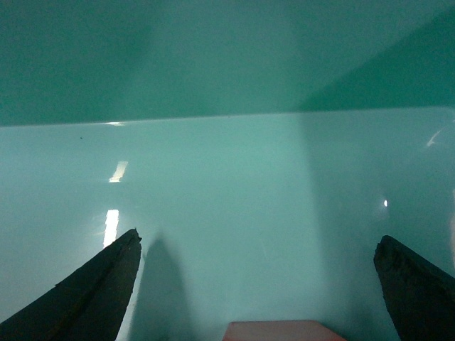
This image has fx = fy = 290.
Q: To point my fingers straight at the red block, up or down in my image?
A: Down
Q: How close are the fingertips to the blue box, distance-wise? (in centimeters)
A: 6 centimeters
